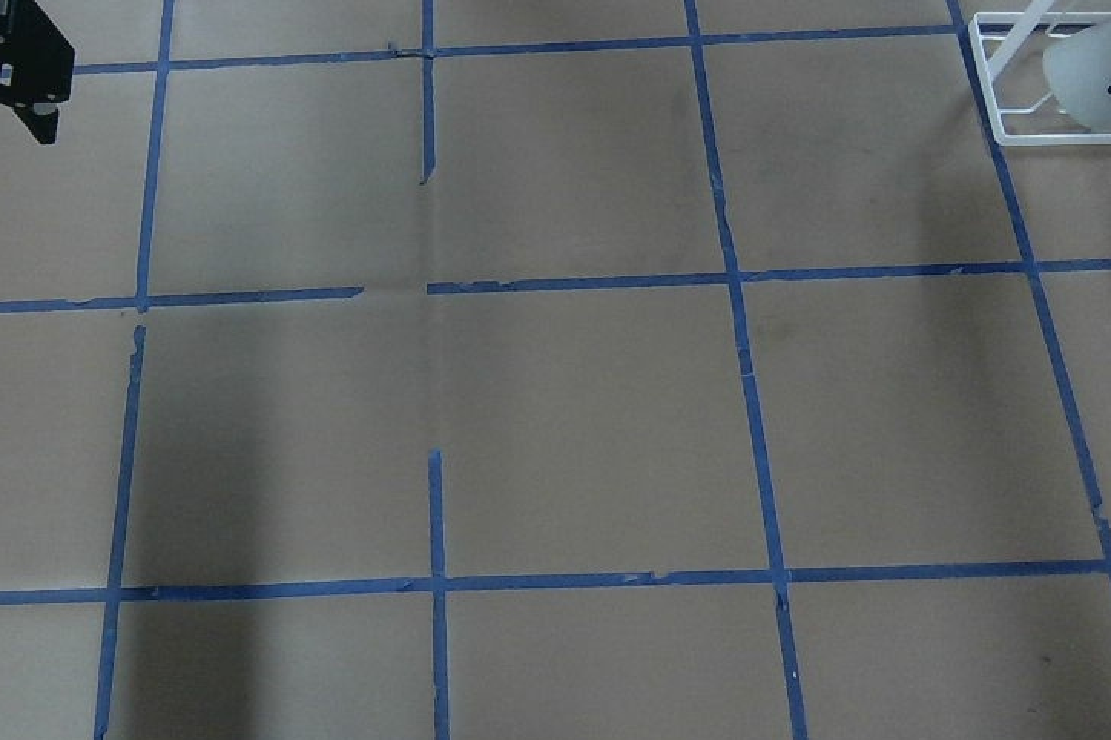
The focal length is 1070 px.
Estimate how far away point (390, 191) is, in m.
0.92
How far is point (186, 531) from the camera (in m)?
0.81
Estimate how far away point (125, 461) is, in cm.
83.6
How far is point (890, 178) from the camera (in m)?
0.90
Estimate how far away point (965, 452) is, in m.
0.80
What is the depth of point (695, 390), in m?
0.83
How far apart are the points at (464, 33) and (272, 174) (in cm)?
22.4
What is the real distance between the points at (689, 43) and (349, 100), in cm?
31.3
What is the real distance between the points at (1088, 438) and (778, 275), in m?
0.25
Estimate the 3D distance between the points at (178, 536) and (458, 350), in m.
0.26
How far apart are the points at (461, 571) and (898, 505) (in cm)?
32.7
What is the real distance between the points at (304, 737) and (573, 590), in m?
0.22
